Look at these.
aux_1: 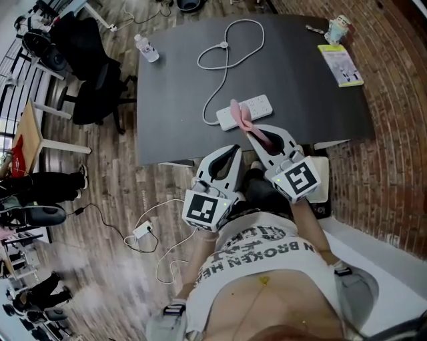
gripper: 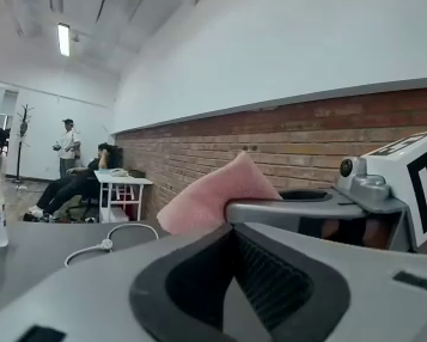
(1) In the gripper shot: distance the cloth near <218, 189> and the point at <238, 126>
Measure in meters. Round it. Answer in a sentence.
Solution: distance from the cloth near <218, 189> to the point at <238, 126> is roughly 1.1 m
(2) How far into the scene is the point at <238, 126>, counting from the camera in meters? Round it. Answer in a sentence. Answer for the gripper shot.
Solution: The point at <238, 126> is at a depth of 1.2 m.
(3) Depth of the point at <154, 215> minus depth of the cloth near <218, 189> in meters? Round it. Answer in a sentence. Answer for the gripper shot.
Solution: From the camera, the point at <154, 215> is more distant than the cloth near <218, 189> by 2.1 m.
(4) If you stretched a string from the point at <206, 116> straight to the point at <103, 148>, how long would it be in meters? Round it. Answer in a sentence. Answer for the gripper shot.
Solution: As the crow flies, the point at <206, 116> to the point at <103, 148> is 2.4 m.
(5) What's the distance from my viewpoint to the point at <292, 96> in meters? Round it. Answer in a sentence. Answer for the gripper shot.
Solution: From the lens, the point at <292, 96> is about 0.7 m away.
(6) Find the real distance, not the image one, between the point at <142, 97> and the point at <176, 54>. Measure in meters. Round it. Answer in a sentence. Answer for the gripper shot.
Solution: The Euclidean distance from the point at <142, 97> to the point at <176, 54> measures 1.0 m.
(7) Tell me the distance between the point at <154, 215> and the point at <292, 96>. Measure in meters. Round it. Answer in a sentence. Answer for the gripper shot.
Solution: Measured in 3D, the distance from the point at <154, 215> to the point at <292, 96> is 2.0 m.
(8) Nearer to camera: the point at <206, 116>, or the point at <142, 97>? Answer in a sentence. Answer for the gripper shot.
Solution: Of the point at <206, 116> and the point at <142, 97>, the lower depth value goes to the point at <206, 116>.
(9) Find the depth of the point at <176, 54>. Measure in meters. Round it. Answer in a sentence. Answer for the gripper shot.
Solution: The camera is separated from the point at <176, 54> by 1.7 m.
